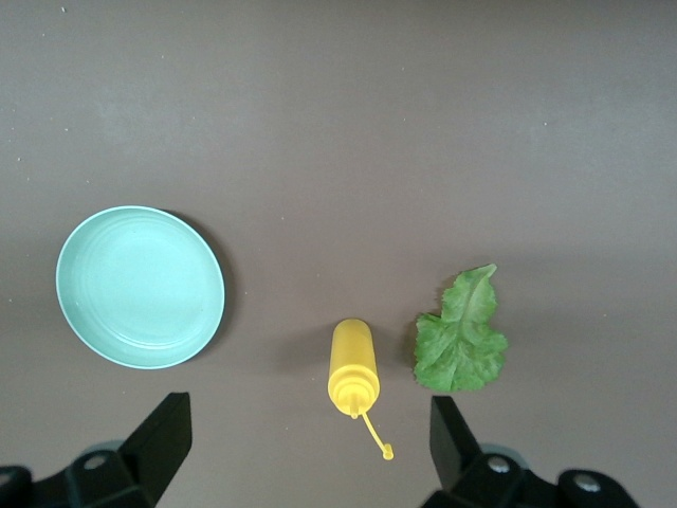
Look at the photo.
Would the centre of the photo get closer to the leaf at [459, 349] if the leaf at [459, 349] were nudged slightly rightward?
no
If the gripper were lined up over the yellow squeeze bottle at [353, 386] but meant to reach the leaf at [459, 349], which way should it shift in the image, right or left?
right
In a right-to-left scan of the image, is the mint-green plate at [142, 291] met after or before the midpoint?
after
